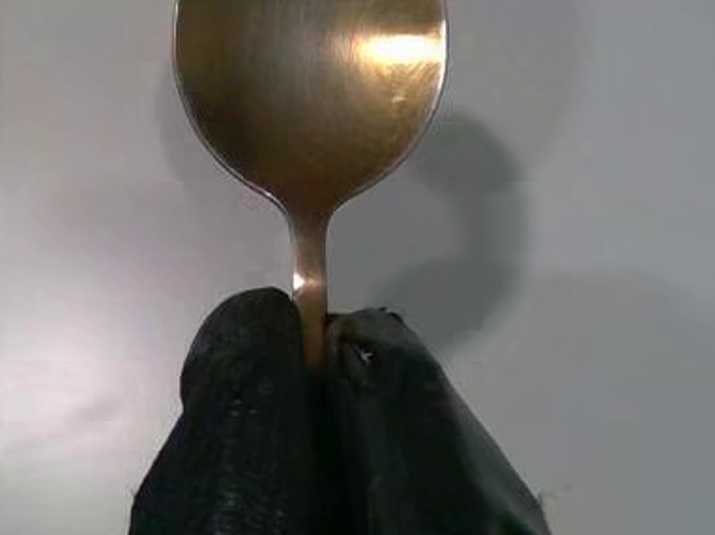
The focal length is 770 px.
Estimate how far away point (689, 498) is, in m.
0.125
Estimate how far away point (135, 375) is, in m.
0.150
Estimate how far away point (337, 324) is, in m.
0.092
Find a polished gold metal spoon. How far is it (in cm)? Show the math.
Location: (313, 30)
Endpoints: (174, 29), (419, 137)
Apparent size = √((419 − 174)² + (137 − 29)²) = 268 px
Real size ≈ 4.1 cm
Distance from the camera = focal length × real size / apparent size = 770 × 4.1 / 268 = 11.8 cm
